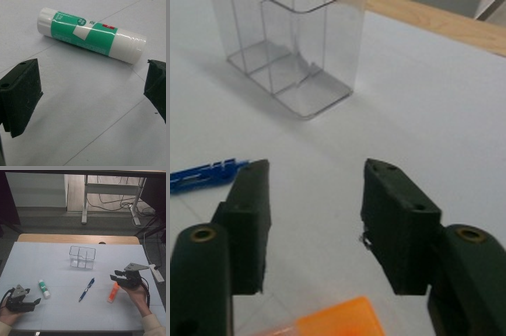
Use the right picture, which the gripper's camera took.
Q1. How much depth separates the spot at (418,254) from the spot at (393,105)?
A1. about 18.0 cm

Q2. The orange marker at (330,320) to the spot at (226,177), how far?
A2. about 11.2 cm

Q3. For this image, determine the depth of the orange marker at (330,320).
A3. about 13.7 cm

